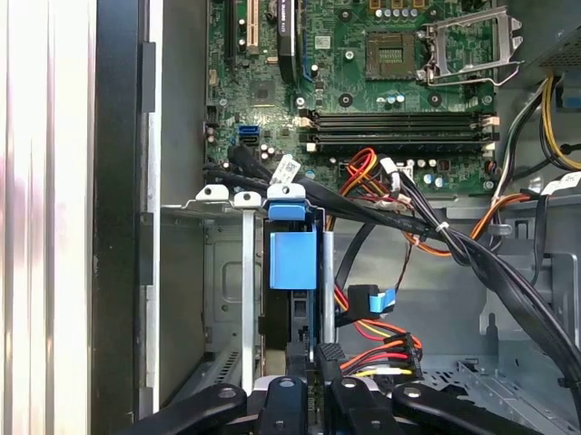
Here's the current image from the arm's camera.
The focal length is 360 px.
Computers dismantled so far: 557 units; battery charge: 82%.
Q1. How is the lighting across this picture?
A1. Bright, with glare at the left edge

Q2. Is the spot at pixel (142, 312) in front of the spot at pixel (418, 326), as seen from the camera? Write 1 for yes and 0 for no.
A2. 1

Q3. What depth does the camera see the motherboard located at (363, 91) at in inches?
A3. approximately 12.0 inches

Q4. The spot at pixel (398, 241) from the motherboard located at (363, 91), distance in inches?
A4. approximately 5.3 inches

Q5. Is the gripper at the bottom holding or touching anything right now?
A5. Apparently a slim part with blue tabs

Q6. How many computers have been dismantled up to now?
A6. So far, 557 units have been dismantled.

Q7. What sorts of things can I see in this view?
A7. There's an open metal computer case with a green circuit board, memory slots, an empty-looking processor socket, bundled cables, blue plastic parts and a black gripper.

